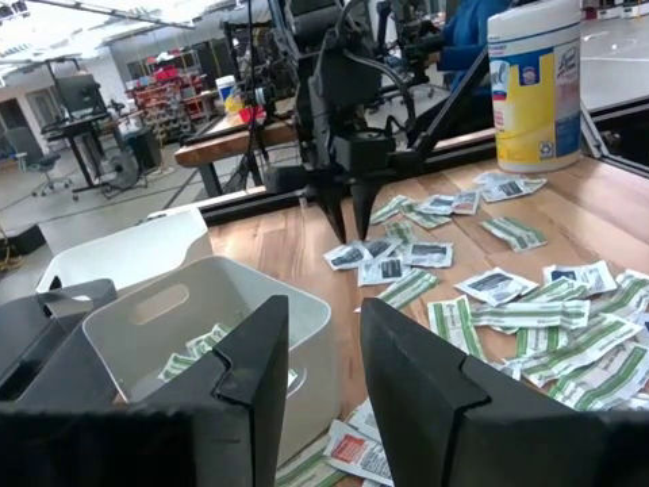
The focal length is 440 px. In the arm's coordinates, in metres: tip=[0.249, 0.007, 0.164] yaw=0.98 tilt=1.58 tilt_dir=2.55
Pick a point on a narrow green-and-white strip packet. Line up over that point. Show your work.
Narrow green-and-white strip packet: at (599, 386)
Where the gripper would land: below the image
Offset right in the image: about 0.150 m
Offset up in the image: about 0.137 m
Image right, in the arm's axes = (cos(yaw), sin(yaw)) = (cos(0.98), sin(0.98)) = (0.557, 0.830)
Image up, in the arm's axes = (-sin(yaw), cos(yaw)) = (-0.830, 0.557)
Move = offset right * image right + offset up * image up = 0.150 * (0.557, 0.830) + 0.137 * (-0.830, 0.557) = (-0.030, 0.201) m
Goal = tip + move = (0.249, 0.007) + (-0.030, 0.201) = (0.219, 0.208) m
Length of the move = sqrt((-0.030)^2 + 0.201^2) = 0.203 m
Lined up to begin with (within 0.02 m)? 0.203 >= 0.02, so no
